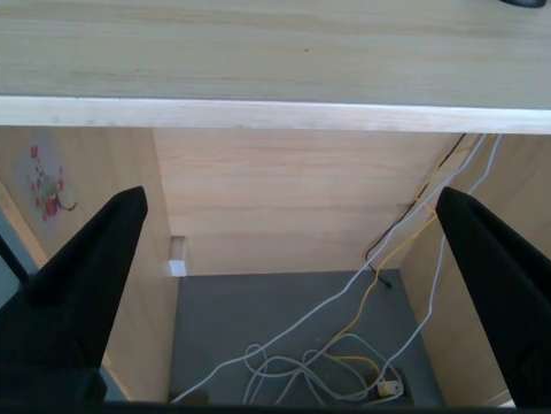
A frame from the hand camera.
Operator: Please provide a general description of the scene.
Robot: The view looks past the front edge of a light wooden surface into the space beneath it, which is enclosed by wooden panels. Several white and yellow cables hang down and lie loosely on a grey floor. Two dark gripper fingers extend into the view from the left and right.
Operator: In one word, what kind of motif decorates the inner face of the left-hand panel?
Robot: Floral
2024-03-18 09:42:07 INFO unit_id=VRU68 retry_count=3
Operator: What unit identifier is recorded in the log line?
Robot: The identifier is VRU68.
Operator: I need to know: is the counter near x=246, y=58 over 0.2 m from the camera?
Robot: Yes.
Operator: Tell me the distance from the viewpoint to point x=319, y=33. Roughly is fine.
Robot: Somewhere near 0.29 m.
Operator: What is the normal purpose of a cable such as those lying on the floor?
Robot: A cable is normally used to carry electrical power or data between devices.
